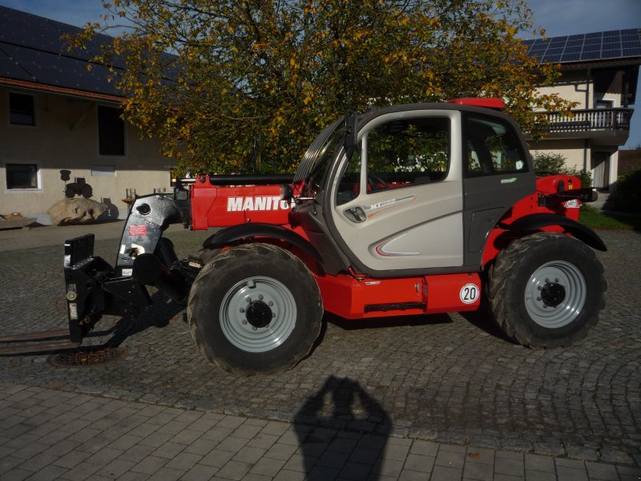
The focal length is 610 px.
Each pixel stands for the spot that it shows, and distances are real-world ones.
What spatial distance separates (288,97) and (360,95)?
1168 mm

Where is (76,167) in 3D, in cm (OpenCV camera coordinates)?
(-832, -247, 2081)

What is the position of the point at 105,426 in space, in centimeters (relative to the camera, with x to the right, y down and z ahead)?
(-153, 133, 434)

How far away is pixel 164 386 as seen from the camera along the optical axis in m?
5.12

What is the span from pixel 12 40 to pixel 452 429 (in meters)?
20.2

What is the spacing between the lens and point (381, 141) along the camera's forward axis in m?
5.77

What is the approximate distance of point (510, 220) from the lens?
20.2ft

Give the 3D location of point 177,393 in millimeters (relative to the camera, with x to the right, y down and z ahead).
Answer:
(-1165, 1243, 4969)

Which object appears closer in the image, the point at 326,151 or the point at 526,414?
the point at 526,414

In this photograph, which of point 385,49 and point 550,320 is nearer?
point 550,320

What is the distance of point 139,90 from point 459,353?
6.70 metres

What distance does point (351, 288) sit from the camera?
5535 mm

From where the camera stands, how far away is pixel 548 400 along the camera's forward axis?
184 inches

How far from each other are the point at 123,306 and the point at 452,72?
6.71m

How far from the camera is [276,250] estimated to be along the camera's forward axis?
5332 millimetres

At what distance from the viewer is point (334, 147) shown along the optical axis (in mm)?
5801

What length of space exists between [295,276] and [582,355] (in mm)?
2833

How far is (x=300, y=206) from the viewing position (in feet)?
19.3

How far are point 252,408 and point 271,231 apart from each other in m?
1.57

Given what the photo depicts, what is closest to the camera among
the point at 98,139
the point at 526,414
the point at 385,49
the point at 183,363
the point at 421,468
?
the point at 421,468

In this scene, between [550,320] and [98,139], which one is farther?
[98,139]

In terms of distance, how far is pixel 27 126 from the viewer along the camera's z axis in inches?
758

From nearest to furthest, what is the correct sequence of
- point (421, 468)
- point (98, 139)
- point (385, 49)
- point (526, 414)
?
point (421, 468) → point (526, 414) → point (385, 49) → point (98, 139)
